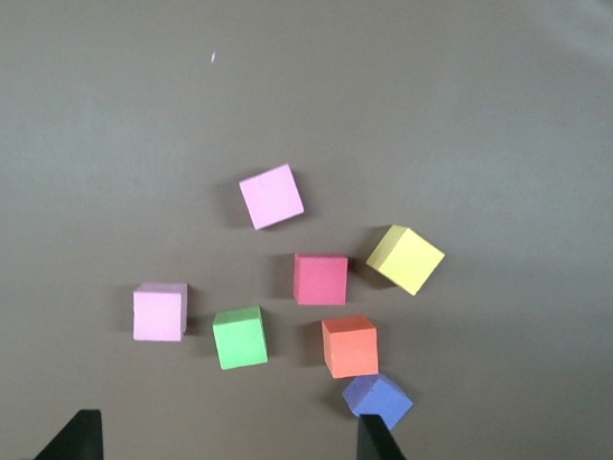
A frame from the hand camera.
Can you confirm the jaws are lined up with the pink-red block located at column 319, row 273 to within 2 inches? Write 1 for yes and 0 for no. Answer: 0
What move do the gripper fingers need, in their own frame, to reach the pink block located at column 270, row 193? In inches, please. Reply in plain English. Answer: 1.0 inches right, 4.9 inches up and 14.6 inches forward.
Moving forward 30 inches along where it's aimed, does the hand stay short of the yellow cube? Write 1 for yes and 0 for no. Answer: 0
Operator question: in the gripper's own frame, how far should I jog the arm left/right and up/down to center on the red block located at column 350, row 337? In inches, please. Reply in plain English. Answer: Move 5.0 inches right and 2.2 inches down.
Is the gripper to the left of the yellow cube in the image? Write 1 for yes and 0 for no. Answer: 1
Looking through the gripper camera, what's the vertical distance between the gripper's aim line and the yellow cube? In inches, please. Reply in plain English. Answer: You need 1.9 inches up.
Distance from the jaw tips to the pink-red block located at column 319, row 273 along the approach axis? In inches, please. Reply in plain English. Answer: Still 15.0 inches.
